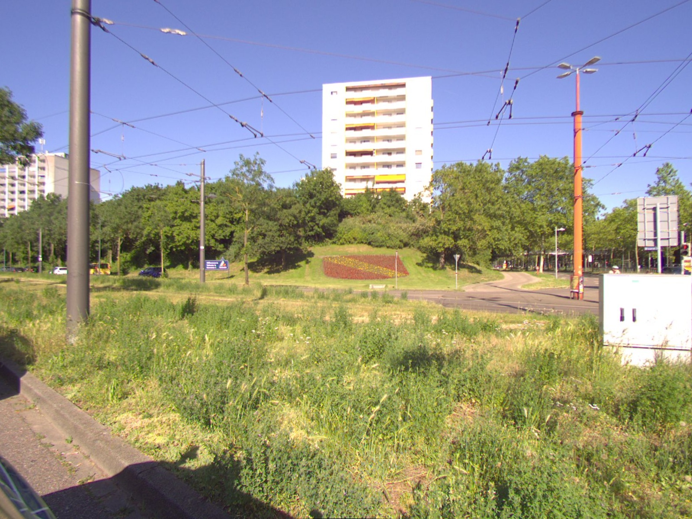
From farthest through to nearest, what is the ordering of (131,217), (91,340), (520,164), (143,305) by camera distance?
(520,164)
(131,217)
(143,305)
(91,340)

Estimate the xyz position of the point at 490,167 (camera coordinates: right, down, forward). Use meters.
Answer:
(25.20, -15.60, 75.01)

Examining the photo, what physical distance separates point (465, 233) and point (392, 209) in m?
16.3

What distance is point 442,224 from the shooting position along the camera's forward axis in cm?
4666

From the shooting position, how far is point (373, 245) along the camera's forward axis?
53358 millimetres

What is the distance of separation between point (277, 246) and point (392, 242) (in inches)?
627

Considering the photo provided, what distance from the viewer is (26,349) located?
672 cm

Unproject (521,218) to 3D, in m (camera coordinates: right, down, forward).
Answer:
(28.17, -6.38, 69.31)

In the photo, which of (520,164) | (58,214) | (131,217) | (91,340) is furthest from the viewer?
(520,164)

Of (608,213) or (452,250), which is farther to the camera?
(608,213)

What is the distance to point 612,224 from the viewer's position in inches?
2972

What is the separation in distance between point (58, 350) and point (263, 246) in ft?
120

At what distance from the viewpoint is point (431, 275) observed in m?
46.1

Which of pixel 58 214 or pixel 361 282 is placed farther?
pixel 58 214

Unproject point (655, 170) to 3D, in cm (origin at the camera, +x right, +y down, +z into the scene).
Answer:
(3925, -1093, 5454)

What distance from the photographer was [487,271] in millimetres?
55648

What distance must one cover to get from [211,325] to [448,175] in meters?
42.0

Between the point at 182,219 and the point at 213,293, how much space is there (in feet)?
124

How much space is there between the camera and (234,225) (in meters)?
56.9

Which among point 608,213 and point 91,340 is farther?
point 608,213

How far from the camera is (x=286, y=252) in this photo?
177ft

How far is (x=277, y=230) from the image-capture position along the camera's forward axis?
4384cm

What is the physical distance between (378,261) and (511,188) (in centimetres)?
3971
